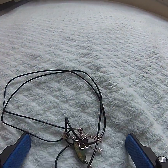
Can you see whether the surface at x=154, y=91 or the green pendant seen at x=80, y=152 is farther from the camera? Reply in plain English.
Answer:
Checking the surface at x=154, y=91 against the green pendant seen at x=80, y=152, the farther from the camera turns out to be the surface at x=154, y=91.
checking depth order, the surface at x=121, y=35 or the surface at x=83, y=88 nearer the camera? Reply in plain English.
Answer:
Between the surface at x=121, y=35 and the surface at x=83, y=88, the lens is nearest to the surface at x=83, y=88.
Measure how far the pale blue blanket seen at x=97, y=49 and the dark clover charm seen at x=83, y=142 are from each other. Reply in plain English.
Answer:
The pale blue blanket seen at x=97, y=49 and the dark clover charm seen at x=83, y=142 are 14.9 centimetres apart.
If you stretched a string from the surface at x=68, y=27 straight to the green pendant seen at x=80, y=152, how long would it be? Reply in plain English.
Answer:
Going straight from the surface at x=68, y=27 to the green pendant seen at x=80, y=152 covers 25.6 centimetres.
which is nearer, the surface at x=53, y=22 or the pale blue blanket seen at x=97, y=49
Reply in plain English.
Answer:
For the surface at x=53, y=22 versus the pale blue blanket seen at x=97, y=49, closer to the camera is the pale blue blanket seen at x=97, y=49.
Who is nearer to the camera, the dark clover charm seen at x=83, y=142 or the surface at x=160, y=61? Reply in plain English.
Answer:
Of the dark clover charm seen at x=83, y=142 and the surface at x=160, y=61, the shallower in depth is the dark clover charm seen at x=83, y=142.
Which of the surface at x=68, y=27 or the surface at x=80, y=81 is the shorter distance from the camera? Reply in plain English.
Answer:
Checking the surface at x=68, y=27 against the surface at x=80, y=81, the one with less depth is the surface at x=80, y=81.
what's the real distance the surface at x=53, y=22 to the surface at x=121, y=35
Reply in plain English.
Answer:
The surface at x=121, y=35 lies at a distance from the surface at x=53, y=22 of about 17.3 centimetres.
